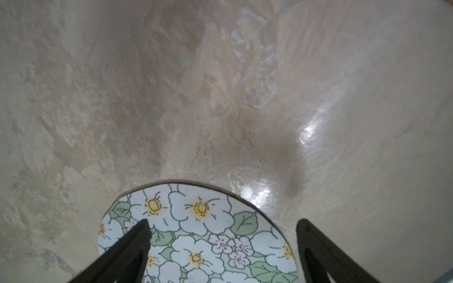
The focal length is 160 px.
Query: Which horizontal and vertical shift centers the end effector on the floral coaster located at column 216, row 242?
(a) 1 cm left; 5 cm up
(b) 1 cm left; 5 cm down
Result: (b) 1 cm left; 5 cm down
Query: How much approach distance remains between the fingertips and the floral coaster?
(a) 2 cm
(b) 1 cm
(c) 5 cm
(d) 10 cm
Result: (a) 2 cm
